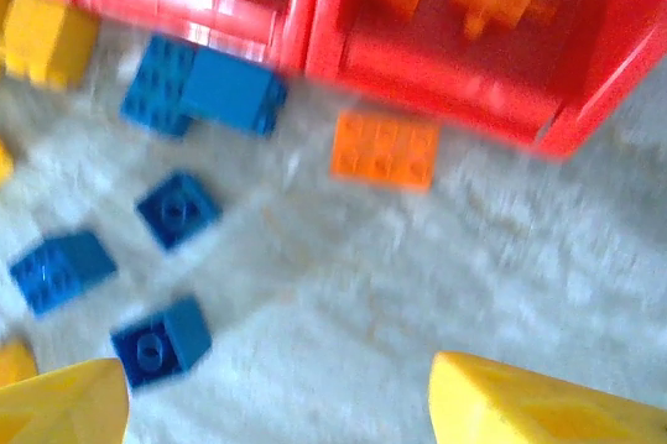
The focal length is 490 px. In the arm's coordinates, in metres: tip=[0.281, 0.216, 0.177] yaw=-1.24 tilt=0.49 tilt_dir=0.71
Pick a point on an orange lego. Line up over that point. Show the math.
Orange lego: pixel (379, 150)
Going straight down, the gripper lands at: (337, 268)
Offset right in the image ≈ 0.022 m
Offset up in the image ≈ 0.058 m
Image right, in the arm's axes = (cos(yaw), sin(yaw)) = (cos(-1.24), sin(-1.24)) = (0.325, -0.946)
Image up, in the arm's axes = (-sin(yaw), cos(yaw)) = (0.946, 0.325)
Move = offset right × image right + offset up × image up = 0.022 × (0.325, -0.946) + 0.058 × (0.946, 0.325) = (0.062, -0.002) m
New position = tip + move = (0.281, 0.216) + (0.062, -0.002) = (0.343, 0.214) m
Length of the move = √(0.062² + (-0.002)²) = 0.062 m
Lined up to begin with (within 0.02 m)? 0.062 ≥ 0.02, so no
